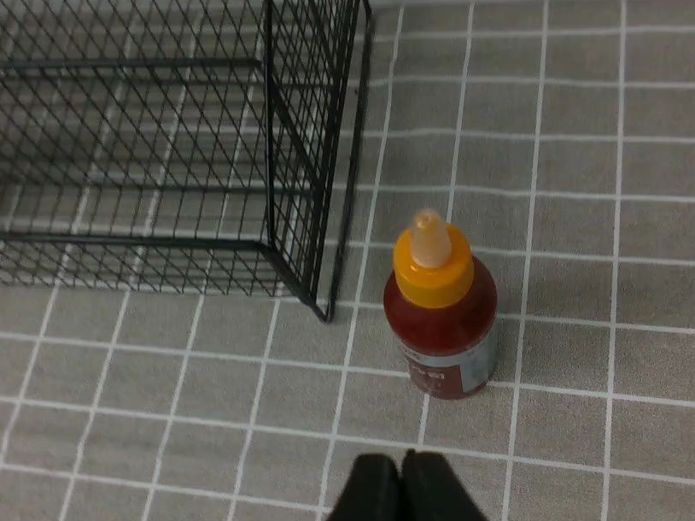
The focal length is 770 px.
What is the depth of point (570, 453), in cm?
40.9
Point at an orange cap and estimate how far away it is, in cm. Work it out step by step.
Location: (434, 259)
Opposite edges: (399, 238), (467, 291)
Apparent size = sqrt((467 - 399)^2 + (291 - 238)^2) = 86 px
Real size ≈ 3.4 cm
Distance from the camera = focal length * real size / apparent size = 770 * 3.4 / 86 = 30.4 cm
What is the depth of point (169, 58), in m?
0.550
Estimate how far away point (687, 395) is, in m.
0.410
